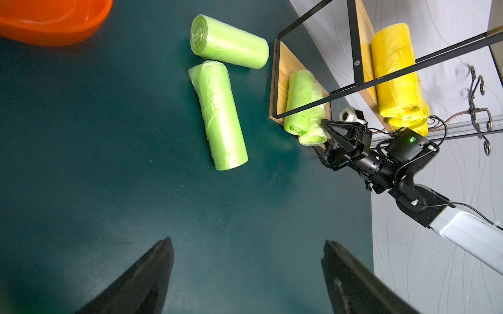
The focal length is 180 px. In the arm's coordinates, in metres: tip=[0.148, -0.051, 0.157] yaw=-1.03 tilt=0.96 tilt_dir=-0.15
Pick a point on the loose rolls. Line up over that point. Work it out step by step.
Loose rolls: at (218, 117)
Going straight down, the gripper lands at: (161, 220)
Offset right in the image ~ 0.049 m
Offset up in the image ~ 0.123 m
Image right, in the arm's axes = (cos(yaw), sin(yaw)) = (cos(-1.03), sin(-1.03)) = (0.515, -0.857)
Image up, in the arm's axes = (-sin(yaw), cos(yaw)) = (0.857, 0.515)
Move = offset right * image right + offset up * image up = 0.049 * (0.515, -0.857) + 0.123 * (0.857, 0.515) = (0.131, 0.021) m
Goal = tip + move = (0.148, -0.051) + (0.131, 0.021) = (0.279, -0.030) m
Length of the move = sqrt(0.131**2 + 0.021**2) = 0.133 m
Lined up before the move (within 0.02 m)? 0.133 >= 0.02, so no
